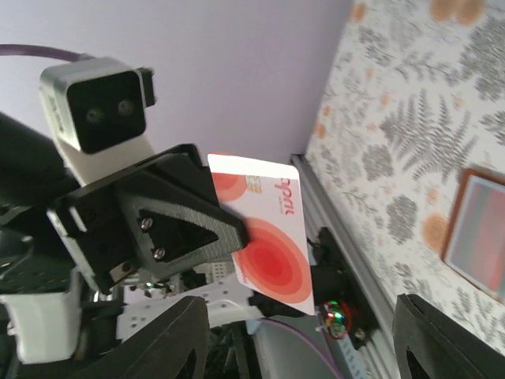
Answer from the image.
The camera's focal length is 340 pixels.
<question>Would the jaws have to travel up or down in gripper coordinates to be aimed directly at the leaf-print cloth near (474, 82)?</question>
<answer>Go up.</answer>
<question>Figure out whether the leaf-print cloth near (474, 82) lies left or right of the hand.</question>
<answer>Confirmed: right.</answer>
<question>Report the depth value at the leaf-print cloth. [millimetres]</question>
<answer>328 mm, roughly.</answer>
